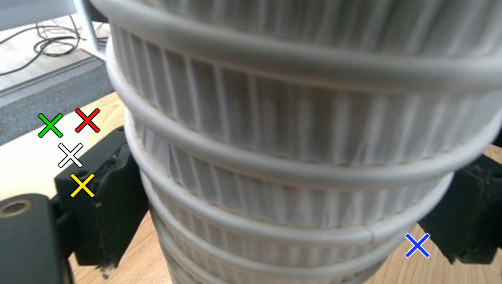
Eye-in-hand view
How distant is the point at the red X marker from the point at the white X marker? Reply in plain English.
That's roughly 65 millimetres.
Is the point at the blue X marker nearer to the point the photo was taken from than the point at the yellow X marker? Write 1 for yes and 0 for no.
0
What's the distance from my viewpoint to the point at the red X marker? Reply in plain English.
Looks like 370 millimetres.
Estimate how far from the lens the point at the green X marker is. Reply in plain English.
Close to 358 millimetres.
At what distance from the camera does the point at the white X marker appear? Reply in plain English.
Somewhere near 323 millimetres.
